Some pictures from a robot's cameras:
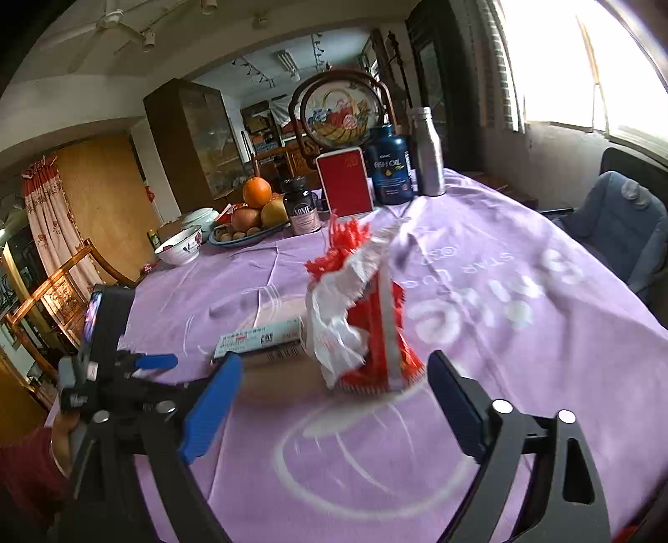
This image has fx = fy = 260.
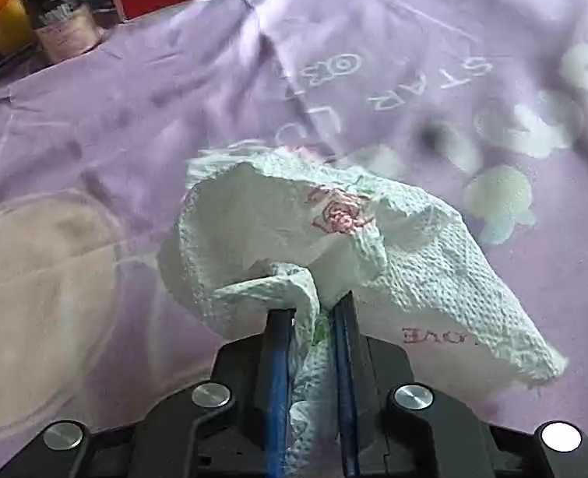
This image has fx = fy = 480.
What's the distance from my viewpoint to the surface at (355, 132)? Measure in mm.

Approx. 243 mm

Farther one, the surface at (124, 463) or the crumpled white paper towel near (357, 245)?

The crumpled white paper towel near (357, 245)

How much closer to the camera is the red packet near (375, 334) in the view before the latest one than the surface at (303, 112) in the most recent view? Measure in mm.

74 mm

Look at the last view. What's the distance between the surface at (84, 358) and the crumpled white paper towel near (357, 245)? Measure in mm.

Approx. 134 mm

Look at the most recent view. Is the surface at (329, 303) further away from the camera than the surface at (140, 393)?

No

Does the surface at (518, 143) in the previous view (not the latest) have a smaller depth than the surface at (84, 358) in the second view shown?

No

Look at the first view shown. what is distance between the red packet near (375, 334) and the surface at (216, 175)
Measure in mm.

Approx. 2800 mm

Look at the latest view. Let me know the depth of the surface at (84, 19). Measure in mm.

Approx. 397 mm

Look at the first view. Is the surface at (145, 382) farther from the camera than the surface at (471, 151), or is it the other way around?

The surface at (471, 151)

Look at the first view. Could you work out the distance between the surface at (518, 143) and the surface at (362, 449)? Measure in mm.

Approx. 1603 mm

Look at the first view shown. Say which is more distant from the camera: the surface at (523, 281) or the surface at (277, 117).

The surface at (277, 117)

